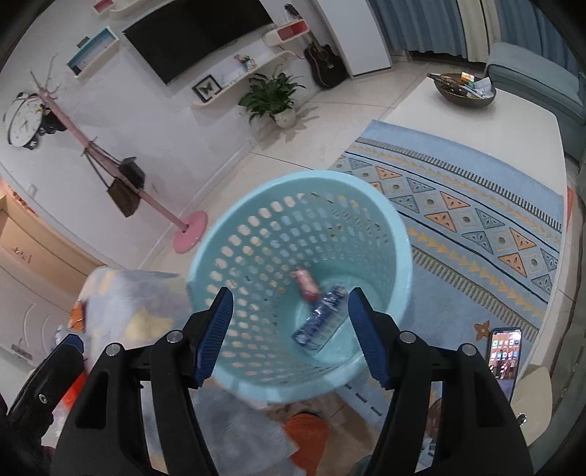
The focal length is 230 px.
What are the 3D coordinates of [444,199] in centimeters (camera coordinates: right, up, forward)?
(35.0, 9.0, 43.4)

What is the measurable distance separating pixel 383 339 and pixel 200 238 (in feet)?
5.037

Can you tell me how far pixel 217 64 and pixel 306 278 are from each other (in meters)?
1.775

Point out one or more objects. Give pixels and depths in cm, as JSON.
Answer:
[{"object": "basket", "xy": [399, 234], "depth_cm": 18.4}]

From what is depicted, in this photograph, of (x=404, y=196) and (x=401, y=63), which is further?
(x=401, y=63)

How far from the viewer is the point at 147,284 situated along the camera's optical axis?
0.223 m

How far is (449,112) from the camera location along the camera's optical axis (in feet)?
1.803

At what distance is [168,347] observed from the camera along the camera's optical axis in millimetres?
66

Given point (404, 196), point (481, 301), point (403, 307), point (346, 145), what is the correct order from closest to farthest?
point (403, 307), point (481, 301), point (404, 196), point (346, 145)

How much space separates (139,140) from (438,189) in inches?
68.20

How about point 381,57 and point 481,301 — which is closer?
point 481,301

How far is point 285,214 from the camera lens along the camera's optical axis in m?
0.338

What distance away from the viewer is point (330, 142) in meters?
1.411

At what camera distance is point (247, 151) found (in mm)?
1811

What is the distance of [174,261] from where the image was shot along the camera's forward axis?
4.874 ft

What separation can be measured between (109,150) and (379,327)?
1.784 m

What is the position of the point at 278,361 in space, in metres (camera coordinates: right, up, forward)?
(-0.021, -0.179, 0.294)

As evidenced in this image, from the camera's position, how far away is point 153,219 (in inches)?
60.90
